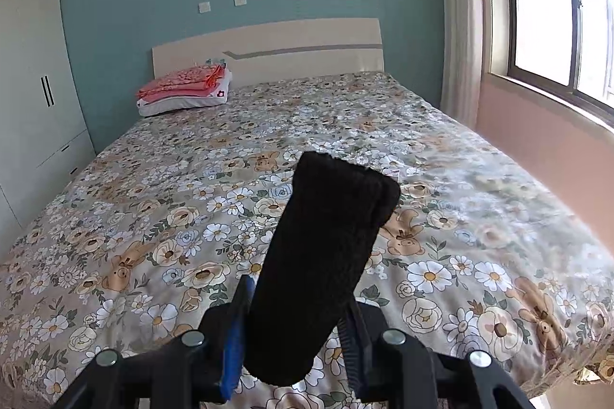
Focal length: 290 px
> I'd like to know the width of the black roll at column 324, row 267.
It measures about 2.9 centimeters.
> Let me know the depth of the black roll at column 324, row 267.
Depth: 8.2 centimeters.
